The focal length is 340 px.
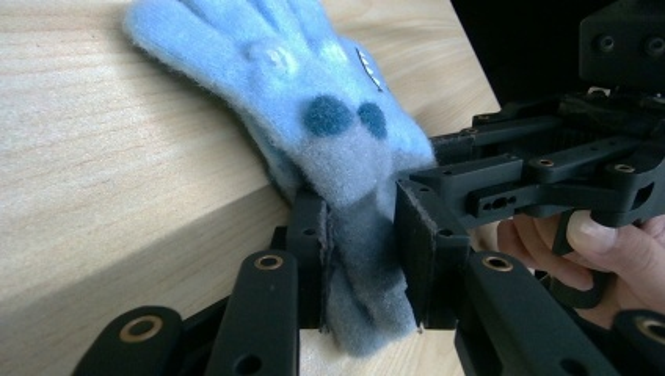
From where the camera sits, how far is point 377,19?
0.206m

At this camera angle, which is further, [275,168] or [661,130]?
[661,130]

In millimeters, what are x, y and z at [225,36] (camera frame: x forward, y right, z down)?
(96, -30, -43)

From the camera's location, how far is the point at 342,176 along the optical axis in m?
0.096

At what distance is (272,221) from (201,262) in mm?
25

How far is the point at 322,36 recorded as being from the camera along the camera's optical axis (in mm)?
122

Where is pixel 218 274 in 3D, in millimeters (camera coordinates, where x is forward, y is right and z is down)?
(85, -28, 22)

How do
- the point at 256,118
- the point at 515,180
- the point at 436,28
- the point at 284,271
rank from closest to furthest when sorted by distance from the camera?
the point at 284,271, the point at 256,118, the point at 515,180, the point at 436,28

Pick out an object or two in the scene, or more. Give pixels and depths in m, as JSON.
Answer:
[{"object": "glove", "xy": [314, 110], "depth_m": 0.101}]

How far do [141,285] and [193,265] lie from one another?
1.2cm

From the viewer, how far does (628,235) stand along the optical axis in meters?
0.126

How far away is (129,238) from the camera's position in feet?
0.239

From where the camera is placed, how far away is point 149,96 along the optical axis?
0.086 m

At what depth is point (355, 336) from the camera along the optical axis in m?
0.102

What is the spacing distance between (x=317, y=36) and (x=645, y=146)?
12.5 cm

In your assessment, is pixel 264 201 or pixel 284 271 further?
pixel 264 201

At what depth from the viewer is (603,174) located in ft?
0.364

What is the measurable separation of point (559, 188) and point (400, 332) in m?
0.071
